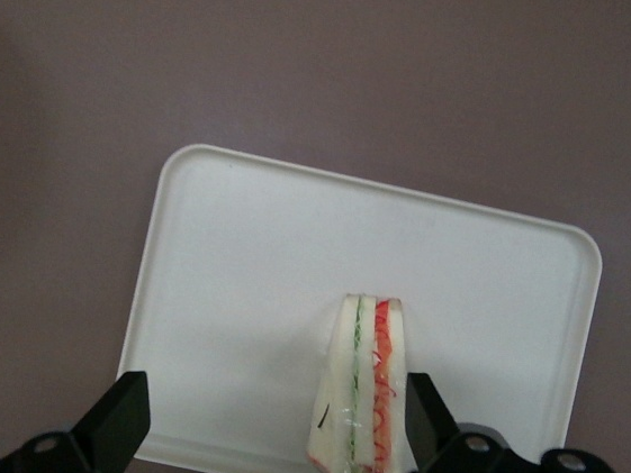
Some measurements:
I want to know how far the spot at (x=255, y=365) is from the spot at (x=276, y=287).
A: 6.9 cm
B: 12.3 cm
C: 3.8 cm
A

Compute the depth of the spot at (x=107, y=266) in camera coordinates.
A: 21.4 cm
B: 36.8 cm
B

Depth to the spot at (x=276, y=287), please.
A: 53.1 cm
B: 36.9 cm
C: 110.0 cm
D: 76.4 cm
B

